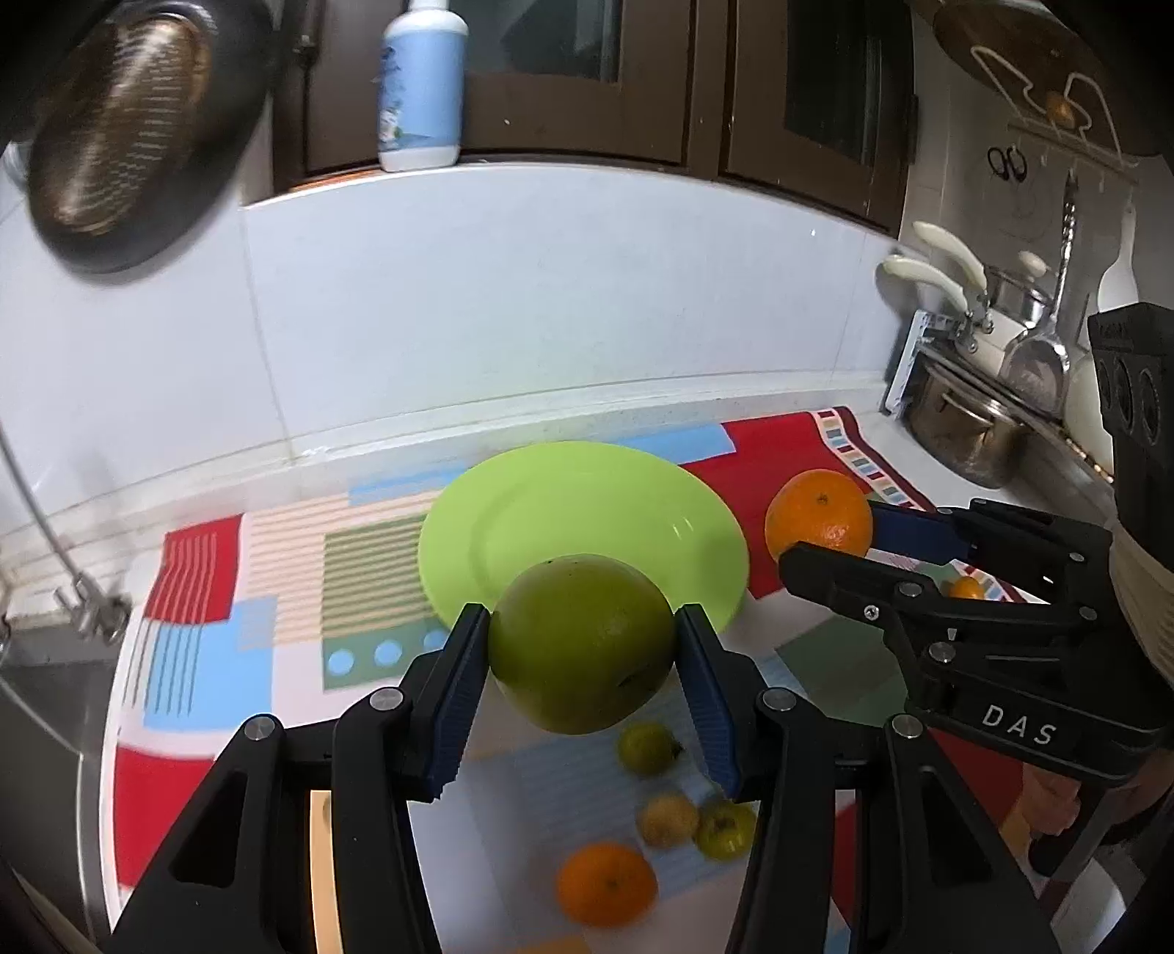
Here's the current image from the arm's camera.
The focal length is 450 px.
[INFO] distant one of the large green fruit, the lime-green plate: lime-green plate
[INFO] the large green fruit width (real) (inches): 1.8
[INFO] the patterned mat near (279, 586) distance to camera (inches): 10.3
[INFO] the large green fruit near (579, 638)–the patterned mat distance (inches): 10.7
